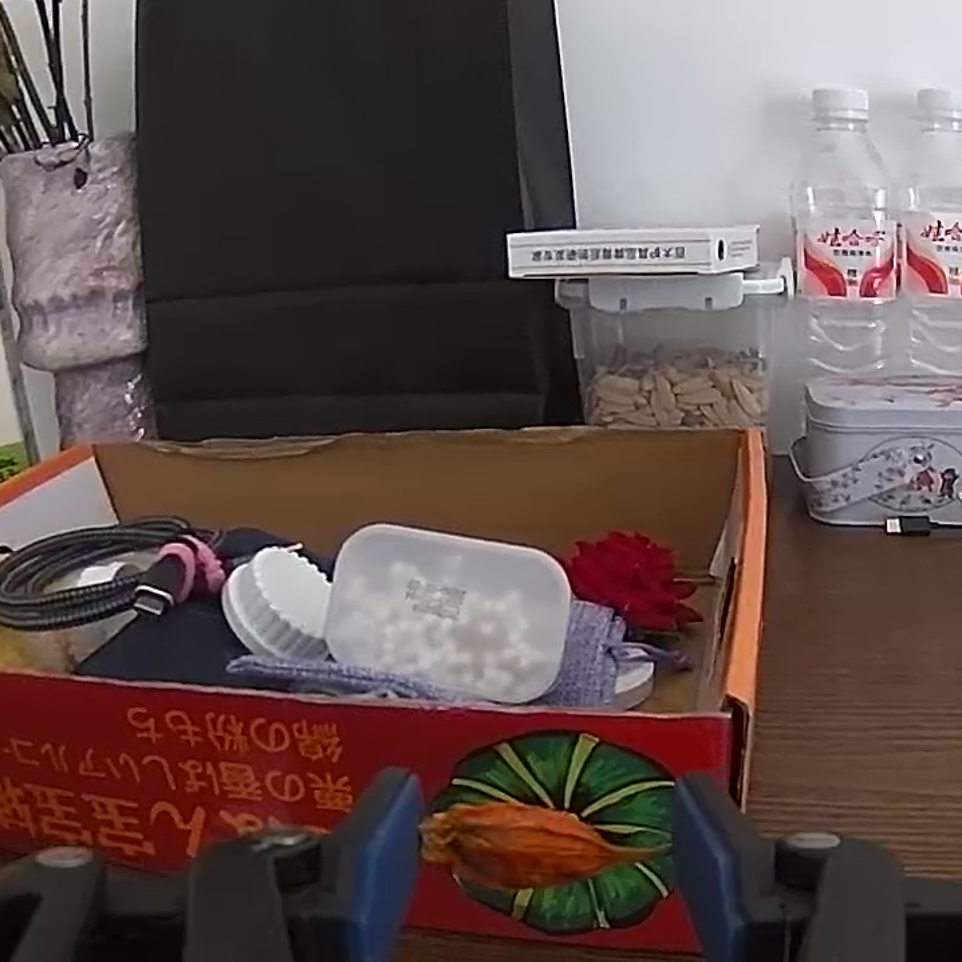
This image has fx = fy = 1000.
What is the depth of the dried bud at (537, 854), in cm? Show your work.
Real span ≈ 1.3 cm
Edge pixels: (537, 805), (537, 888)
Span in the image = 888 − 805 = 83 px
Depth = focal length × real span / span in the image = 1000 × 1.3 / 83 = 15.7 cm
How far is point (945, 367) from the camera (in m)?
0.53
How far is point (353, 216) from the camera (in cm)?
51.8
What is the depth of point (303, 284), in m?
0.54
